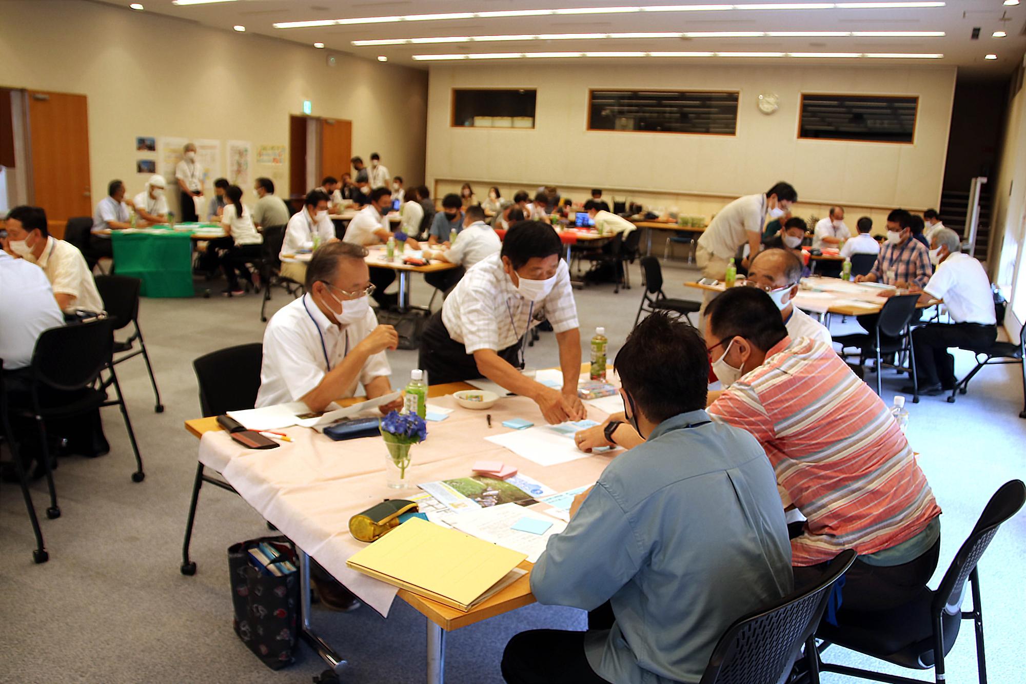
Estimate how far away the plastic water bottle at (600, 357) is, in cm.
343.2
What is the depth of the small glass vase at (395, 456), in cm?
224.6
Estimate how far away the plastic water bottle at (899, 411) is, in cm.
304.5
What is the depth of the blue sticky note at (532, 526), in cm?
205.5
